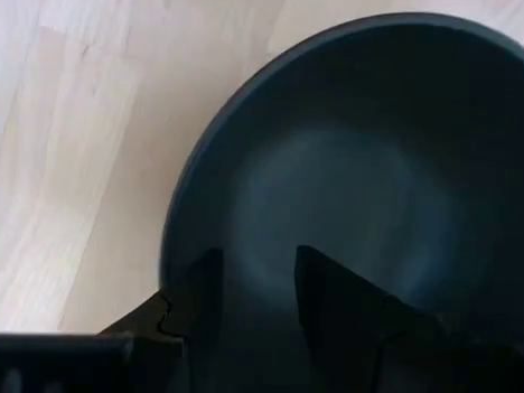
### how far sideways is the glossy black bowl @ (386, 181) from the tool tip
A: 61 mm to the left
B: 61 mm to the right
B

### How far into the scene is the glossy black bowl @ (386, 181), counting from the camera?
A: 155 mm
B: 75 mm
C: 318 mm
A

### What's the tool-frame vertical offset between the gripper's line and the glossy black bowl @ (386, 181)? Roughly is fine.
8 mm up

